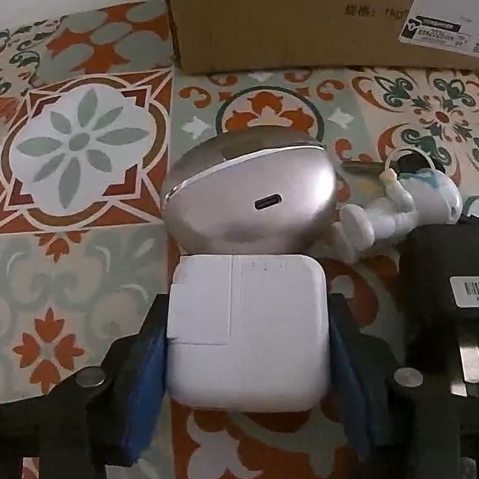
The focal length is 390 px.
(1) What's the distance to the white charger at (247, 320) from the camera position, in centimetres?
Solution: approximately 9.9 cm
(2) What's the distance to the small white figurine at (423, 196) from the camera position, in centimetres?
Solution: approximately 12.4 cm
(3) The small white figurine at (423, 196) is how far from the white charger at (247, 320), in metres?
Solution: approximately 0.073 m
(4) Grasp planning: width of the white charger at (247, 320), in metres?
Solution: approximately 0.042 m
